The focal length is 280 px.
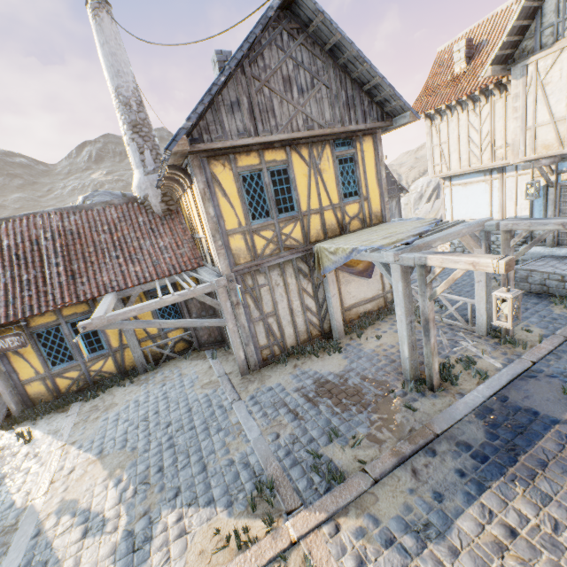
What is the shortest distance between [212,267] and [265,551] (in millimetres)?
6341

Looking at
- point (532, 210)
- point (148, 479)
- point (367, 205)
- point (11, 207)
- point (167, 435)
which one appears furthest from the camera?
point (11, 207)

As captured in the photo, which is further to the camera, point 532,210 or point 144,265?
point 532,210

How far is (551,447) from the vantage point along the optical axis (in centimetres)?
436

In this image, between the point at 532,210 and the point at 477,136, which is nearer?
the point at 532,210

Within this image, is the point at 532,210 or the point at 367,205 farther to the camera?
the point at 532,210

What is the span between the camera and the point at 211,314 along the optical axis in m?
9.80

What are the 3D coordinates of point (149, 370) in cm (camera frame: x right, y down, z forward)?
(-456, 297, 964)

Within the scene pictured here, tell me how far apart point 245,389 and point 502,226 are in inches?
284

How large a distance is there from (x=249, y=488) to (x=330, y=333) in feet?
16.9

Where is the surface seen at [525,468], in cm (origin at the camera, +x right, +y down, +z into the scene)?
(356, 271, 416)

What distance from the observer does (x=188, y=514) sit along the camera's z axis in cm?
459

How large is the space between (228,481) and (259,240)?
5.34 meters

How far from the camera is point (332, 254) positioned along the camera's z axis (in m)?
7.40

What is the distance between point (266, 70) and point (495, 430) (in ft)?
28.9

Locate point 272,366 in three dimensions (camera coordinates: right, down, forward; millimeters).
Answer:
(-323, 2413, 8258)

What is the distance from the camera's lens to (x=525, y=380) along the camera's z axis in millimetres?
5734

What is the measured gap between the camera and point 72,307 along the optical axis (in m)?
8.62

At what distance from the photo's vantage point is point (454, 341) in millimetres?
7516

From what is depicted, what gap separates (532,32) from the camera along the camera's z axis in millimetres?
8742

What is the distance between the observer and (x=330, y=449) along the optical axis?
5.18 meters

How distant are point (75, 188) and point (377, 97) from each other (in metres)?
93.1

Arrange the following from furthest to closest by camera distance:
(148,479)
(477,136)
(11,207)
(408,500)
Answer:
(11,207) → (477,136) → (148,479) → (408,500)
